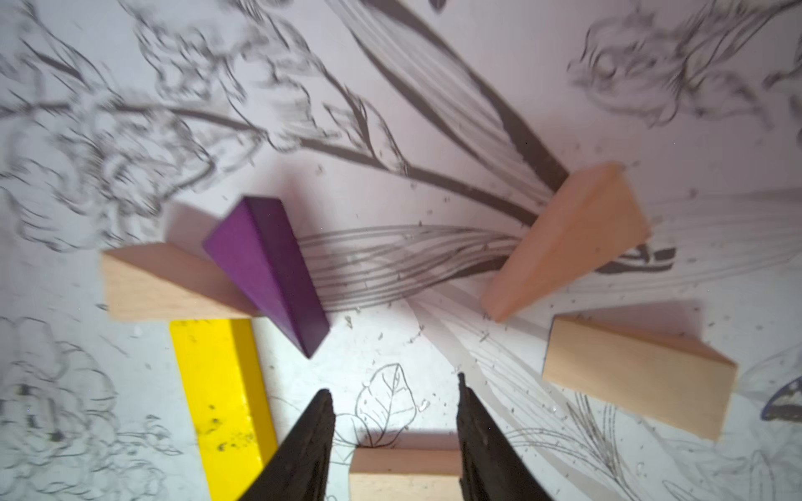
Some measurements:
Prompt: how much to move the arm left or right and up or down so it lines up with the purple wedge near [269, 269]
Response: 0.048 metres to the left and 0.033 metres up, roughly.

Prompt: After a 0.06 metres push forward along its pointing axis, is the end effector still shy of the beige wedge near [169, 284]?
Response: No

Prompt: am i left of the beige wedge near [169, 284]
Response: No

